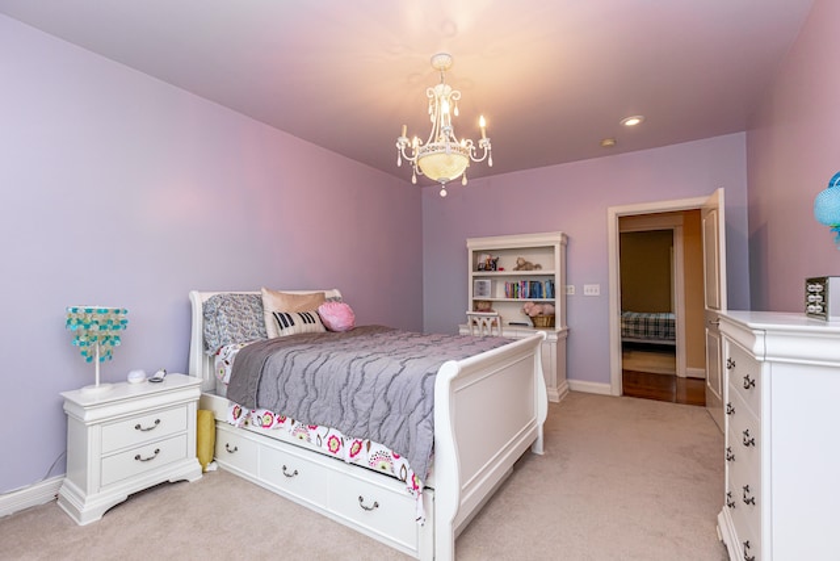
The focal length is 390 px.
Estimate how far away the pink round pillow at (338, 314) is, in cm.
314.3
